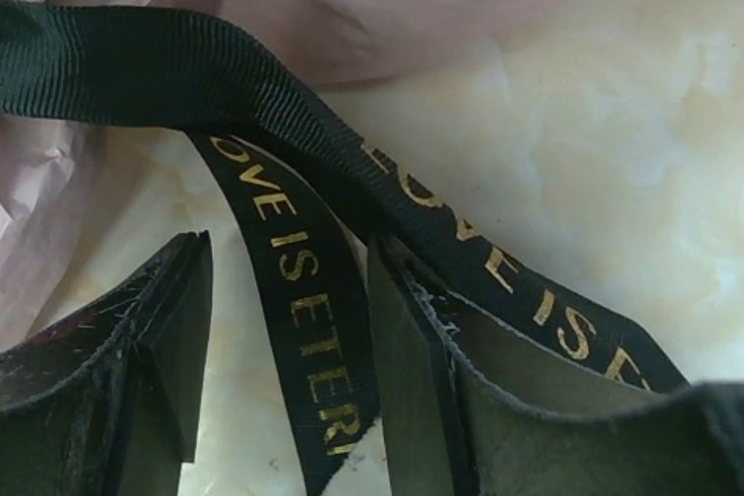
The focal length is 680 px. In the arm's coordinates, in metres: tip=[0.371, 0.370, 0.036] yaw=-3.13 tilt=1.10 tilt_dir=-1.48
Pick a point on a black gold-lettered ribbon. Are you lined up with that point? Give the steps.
Black gold-lettered ribbon: pixel (104, 65)
Going straight down, the gripper lands at: (291, 253)
Gap right in the picture ≈ -0.021 m
Gap up in the picture ≈ 0.024 m
Picture right, in the arm's axes = (cos(yaw), sin(yaw)) = (cos(-3.13), sin(-3.13)) = (-1.000, -0.012)
Picture up, in the arm's axes = (-sin(yaw), cos(yaw)) = (0.012, -1.000)
Move = gap right × picture right + gap up × picture up = -0.021 × (-1.000, -0.012) + 0.024 × (0.012, -1.000) = (0.021, -0.024) m
New position = tip + move = (0.371, 0.370) + (0.021, -0.024) = (0.392, 0.346) m
Length of the move = √(0.021² + (-0.024)²) = 0.032 m
Lined up (within 0.02 m)? 0.032 ≥ 0.02, so no
